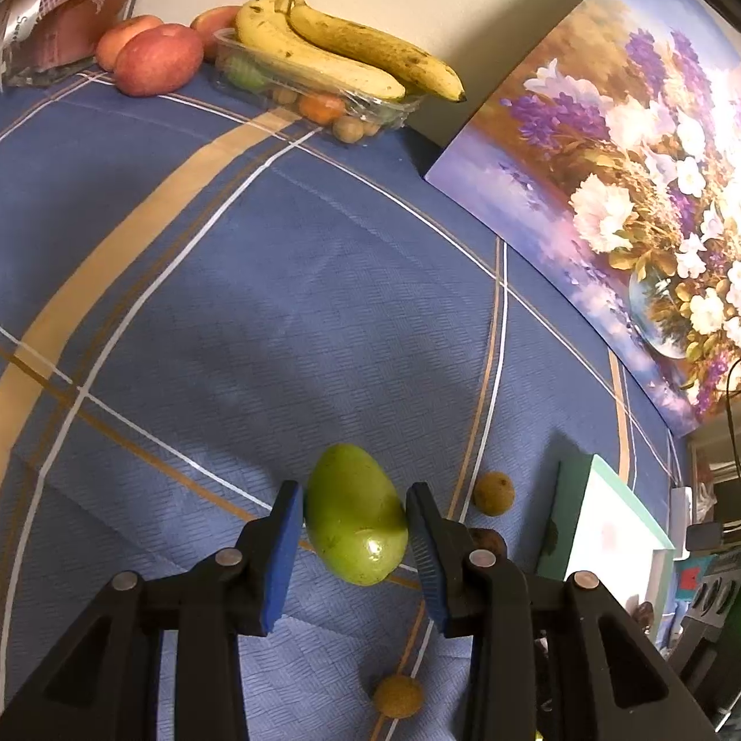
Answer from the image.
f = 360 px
the small brown fruit @ (x=493, y=491) z-depth (centimeters): 17.8
the green mango @ (x=355, y=515) - width (centimeters): 3.4
camera range to the green mango @ (x=355, y=515) (centimeters): 10.8
